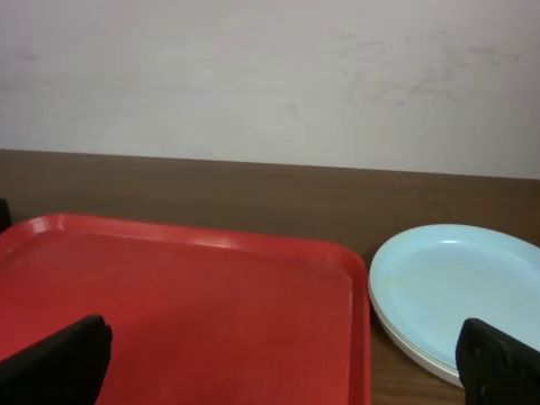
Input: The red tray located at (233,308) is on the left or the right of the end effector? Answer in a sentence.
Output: Horizontally, the red tray located at (233,308) is offset from the gripper to the left.
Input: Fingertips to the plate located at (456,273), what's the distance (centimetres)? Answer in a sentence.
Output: The plate located at (456,273) is located 32.2 cm from the end effector's fingertips.
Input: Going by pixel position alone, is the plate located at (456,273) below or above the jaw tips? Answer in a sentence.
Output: The plate located at (456,273) appears above the jaw tips in the photo.
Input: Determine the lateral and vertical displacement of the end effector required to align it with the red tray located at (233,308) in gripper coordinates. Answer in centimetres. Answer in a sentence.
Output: The sideways and vertical offset from the gripper's axis to the red tray located at (233,308) is 4.5 cm left and 15.5 cm down.
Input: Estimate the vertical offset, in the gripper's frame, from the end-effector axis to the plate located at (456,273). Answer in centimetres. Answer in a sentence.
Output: For the arm to point straight at the plate located at (456,273), its up/down shift in the gripper's own frame is 14.6 cm down.
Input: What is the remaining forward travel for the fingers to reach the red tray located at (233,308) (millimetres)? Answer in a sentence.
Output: For the fingertips to be even with the red tray located at (233,308), the arm must advance 188 mm.
